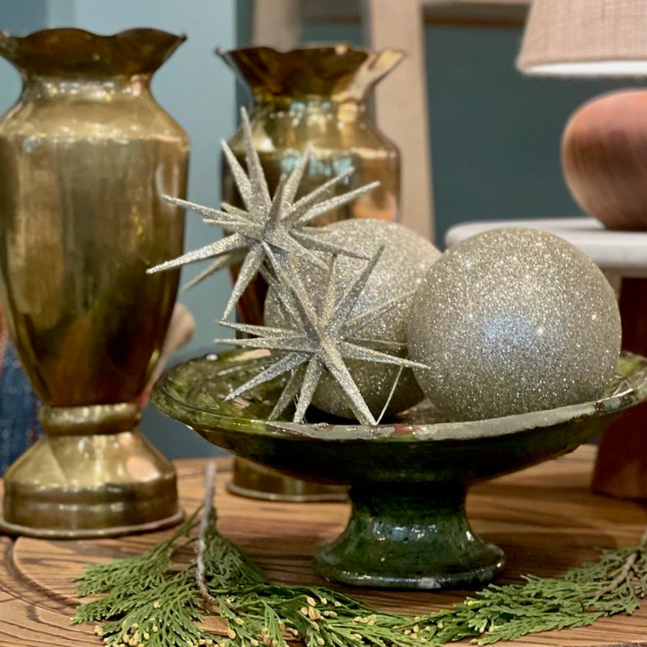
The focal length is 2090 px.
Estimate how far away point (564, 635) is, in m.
1.226
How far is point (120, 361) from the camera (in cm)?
145.2
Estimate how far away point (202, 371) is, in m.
1.387
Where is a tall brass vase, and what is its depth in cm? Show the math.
Pixel: (333, 145)
Opposite edges: (280, 499), (323, 45)
Size in the image = √((323 - 280)² + (499 - 45)²) = 456 px
True size ≈ 33.9 cm
Distance = focal length · true size / size in the image = 2090 · 33.9 / 456 = 155.4 cm
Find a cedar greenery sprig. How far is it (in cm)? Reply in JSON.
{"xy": [318, 615], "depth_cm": 120.7}
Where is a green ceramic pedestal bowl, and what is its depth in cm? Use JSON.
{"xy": [393, 464], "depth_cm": 123.1}
